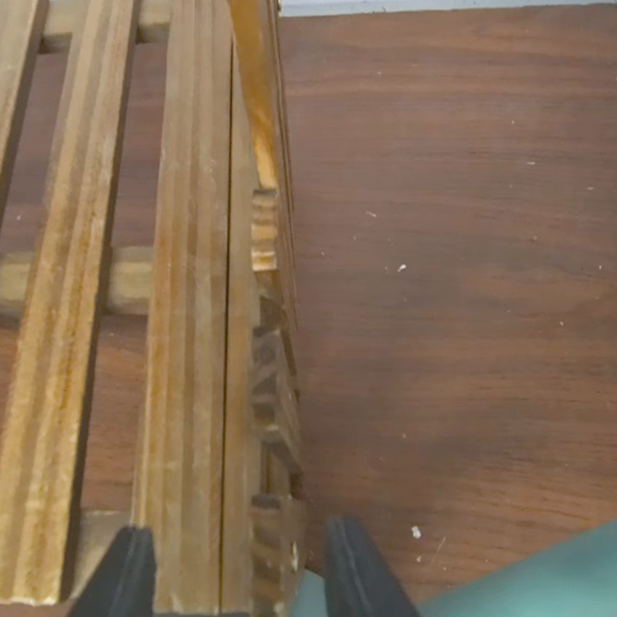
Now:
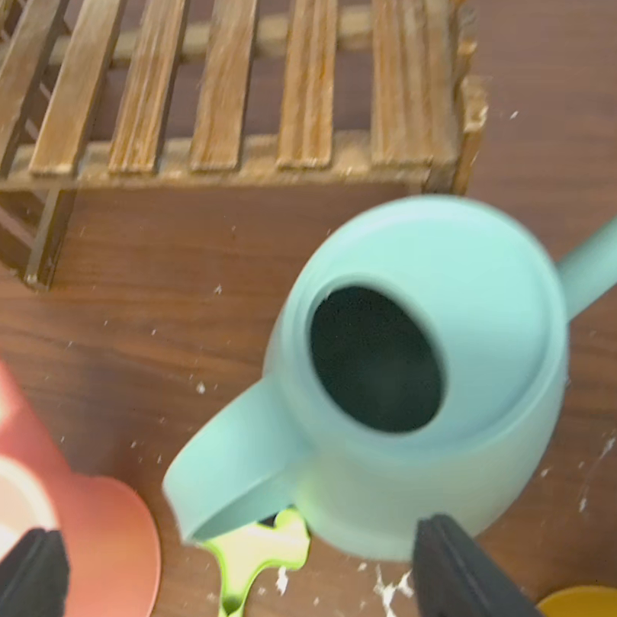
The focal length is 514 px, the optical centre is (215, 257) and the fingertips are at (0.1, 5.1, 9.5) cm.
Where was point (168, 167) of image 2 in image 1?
out of view
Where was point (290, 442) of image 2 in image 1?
out of view
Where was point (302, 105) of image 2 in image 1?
[26, 470]
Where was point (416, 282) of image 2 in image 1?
out of view
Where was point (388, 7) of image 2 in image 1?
[174, 269]
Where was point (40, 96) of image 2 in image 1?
out of view
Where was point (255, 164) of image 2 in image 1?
out of view
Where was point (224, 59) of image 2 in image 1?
out of view
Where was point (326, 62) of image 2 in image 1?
[73, 377]
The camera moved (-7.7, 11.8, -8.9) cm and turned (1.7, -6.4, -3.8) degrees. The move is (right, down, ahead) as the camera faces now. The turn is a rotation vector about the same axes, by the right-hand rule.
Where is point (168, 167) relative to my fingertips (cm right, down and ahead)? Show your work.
Same point in image 1: out of view, so can't triangulate
Depth: about 24.6 cm
Right of the camera: about -2.2 cm
Down from the camera: about -4.1 cm
Offset = (right, down, depth) - fingertips = (-2.2, -4.1, 24.6) - (0.1, 5.1, 9.5) = (-2.3, -9.2, 15.1) cm
Would the fingertips close on that exact spot? no
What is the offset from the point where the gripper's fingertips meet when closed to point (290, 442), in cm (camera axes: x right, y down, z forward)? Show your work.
Same point in image 1: out of view, so can't triangulate
Depth: about 17.6 cm
Right of the camera: about 2.6 cm
Down from the camera: about 5.9 cm
Offset = (right, down, depth) - fingertips = (2.6, 5.9, 17.6) - (0.1, 5.1, 9.5) = (2.5, 0.8, 8.1) cm
Would the fingertips close on that exact spot? no
